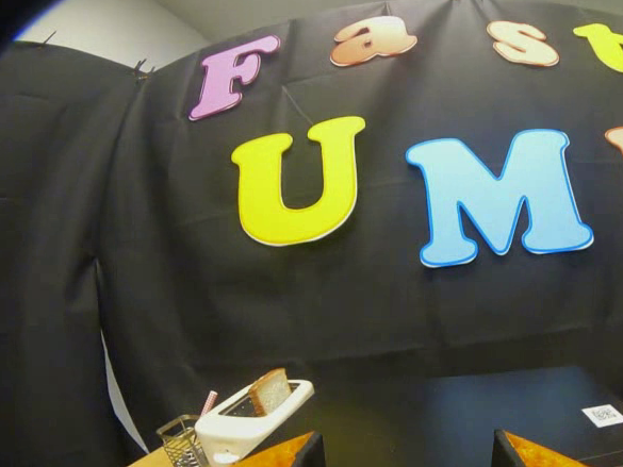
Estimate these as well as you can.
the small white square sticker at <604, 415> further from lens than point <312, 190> No.
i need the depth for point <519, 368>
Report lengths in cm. Roughly 52.1 cm.
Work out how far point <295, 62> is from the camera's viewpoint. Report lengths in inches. Roughly 35.5 in.
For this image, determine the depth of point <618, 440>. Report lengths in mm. Roughly 122 mm.
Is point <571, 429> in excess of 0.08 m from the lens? Yes.
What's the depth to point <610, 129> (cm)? Roughly 55.7 cm.
